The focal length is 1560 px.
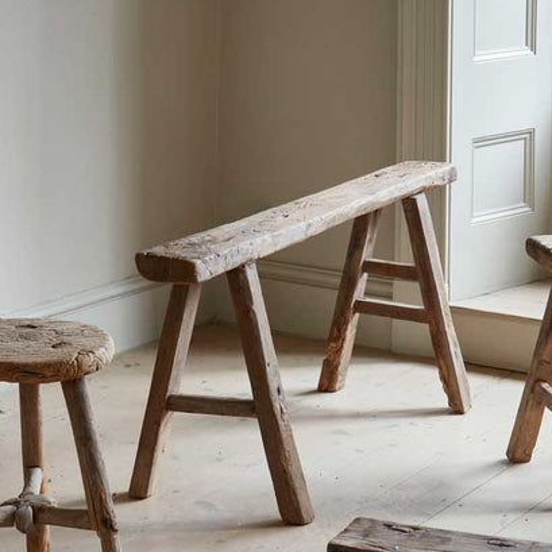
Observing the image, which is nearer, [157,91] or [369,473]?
[369,473]

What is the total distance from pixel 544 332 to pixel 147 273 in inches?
44.2

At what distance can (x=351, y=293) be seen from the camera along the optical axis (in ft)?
15.5

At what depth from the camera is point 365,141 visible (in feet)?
17.3

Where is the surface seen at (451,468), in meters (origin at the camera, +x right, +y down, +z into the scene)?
(0.47, 0.51, 4.11)

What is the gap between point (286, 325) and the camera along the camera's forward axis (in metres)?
5.56

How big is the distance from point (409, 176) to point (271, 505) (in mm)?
1147

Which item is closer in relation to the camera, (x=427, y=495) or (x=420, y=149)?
(x=427, y=495)

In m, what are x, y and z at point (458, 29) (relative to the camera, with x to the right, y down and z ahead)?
(0.58, -0.78, 4.97)

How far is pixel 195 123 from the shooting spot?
5.52 meters

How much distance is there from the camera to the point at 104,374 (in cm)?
501

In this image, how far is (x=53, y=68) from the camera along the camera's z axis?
4.91 m

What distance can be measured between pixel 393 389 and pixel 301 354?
1.70 feet

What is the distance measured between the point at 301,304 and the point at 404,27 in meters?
1.06

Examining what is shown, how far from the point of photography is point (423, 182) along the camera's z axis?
4492 mm

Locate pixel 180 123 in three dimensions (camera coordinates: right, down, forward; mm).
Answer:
(-331, -527, 5454)

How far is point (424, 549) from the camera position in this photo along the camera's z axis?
2.69m

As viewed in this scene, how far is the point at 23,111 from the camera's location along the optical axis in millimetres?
4823

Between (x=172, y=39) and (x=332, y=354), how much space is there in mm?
1293

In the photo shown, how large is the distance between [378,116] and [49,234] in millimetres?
1152

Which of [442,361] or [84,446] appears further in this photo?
[442,361]

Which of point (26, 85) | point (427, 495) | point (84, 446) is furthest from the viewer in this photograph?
point (26, 85)

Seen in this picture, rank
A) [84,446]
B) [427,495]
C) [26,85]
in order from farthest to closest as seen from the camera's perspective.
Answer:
[26,85], [427,495], [84,446]
